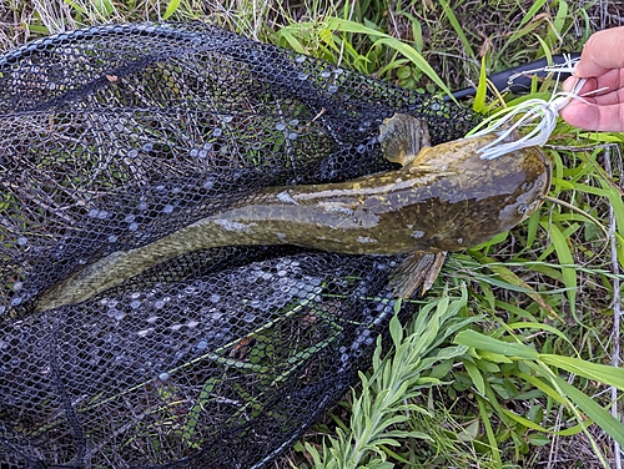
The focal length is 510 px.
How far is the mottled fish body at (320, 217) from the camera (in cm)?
37.6
